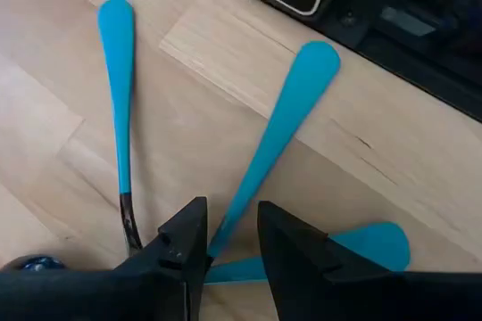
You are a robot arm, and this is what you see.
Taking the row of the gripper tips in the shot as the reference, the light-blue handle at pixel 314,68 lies above it.
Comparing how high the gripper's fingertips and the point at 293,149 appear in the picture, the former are lower.
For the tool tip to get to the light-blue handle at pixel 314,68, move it 0.03m to the right, 0.05m up and 0.02m forward.
